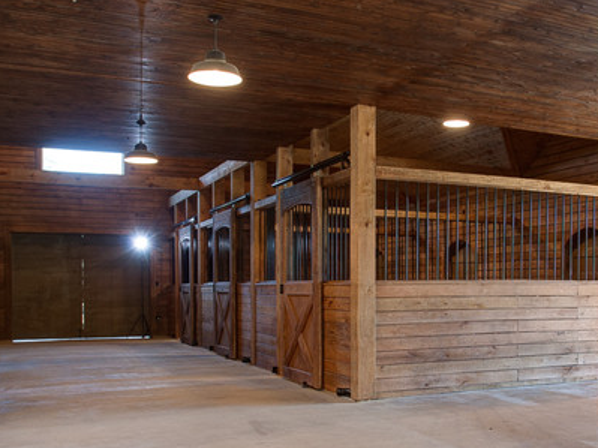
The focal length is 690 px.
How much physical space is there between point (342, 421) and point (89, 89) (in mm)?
3846

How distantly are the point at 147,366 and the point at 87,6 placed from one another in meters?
5.72

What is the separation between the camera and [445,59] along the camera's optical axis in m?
5.61

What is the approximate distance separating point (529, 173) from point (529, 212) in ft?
4.50

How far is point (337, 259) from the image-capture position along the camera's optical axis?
7342 millimetres

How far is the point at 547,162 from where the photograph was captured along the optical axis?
1048 centimetres

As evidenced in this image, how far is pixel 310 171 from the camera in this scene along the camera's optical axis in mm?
7401

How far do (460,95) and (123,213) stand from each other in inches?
372

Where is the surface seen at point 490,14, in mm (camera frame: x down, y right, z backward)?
(-1421, 1329, -4700)

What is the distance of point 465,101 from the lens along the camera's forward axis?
687cm

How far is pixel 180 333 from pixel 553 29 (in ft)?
35.5

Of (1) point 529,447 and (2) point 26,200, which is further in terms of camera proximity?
(2) point 26,200

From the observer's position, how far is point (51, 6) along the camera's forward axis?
4.86 metres

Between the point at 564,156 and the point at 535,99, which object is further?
the point at 564,156

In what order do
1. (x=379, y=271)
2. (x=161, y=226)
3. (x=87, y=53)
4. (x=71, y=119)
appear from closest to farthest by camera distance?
(x=87, y=53), (x=71, y=119), (x=379, y=271), (x=161, y=226)

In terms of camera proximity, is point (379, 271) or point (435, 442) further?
point (379, 271)

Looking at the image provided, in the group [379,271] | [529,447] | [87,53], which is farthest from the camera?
[379,271]

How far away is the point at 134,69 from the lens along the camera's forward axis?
6179 millimetres

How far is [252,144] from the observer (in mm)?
9038

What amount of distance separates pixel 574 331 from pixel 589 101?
8.23 feet

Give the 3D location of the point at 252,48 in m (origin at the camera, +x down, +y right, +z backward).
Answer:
(-1.31, -0.30, -5.53)

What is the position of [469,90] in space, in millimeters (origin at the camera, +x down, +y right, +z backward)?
(-1259, 1651, -6512)

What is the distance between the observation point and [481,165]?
11517 mm
